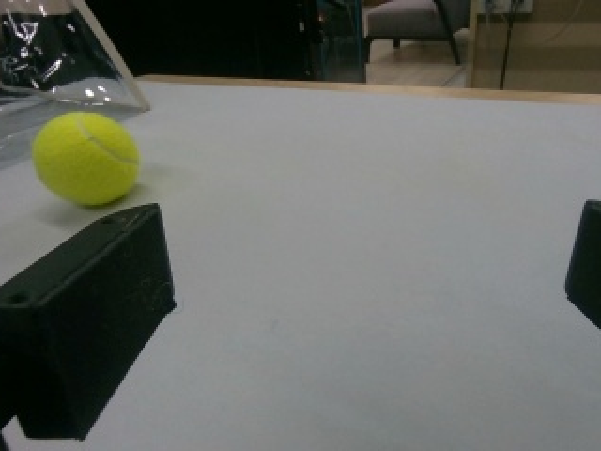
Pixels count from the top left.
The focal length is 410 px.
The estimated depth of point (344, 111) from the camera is 16.5 in.
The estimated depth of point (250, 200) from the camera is 11.5 in.
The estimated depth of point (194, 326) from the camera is 7.8 in.
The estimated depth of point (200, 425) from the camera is 6.1 in.
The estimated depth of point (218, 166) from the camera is 13.7 in.
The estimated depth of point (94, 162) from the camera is 11.3 in.
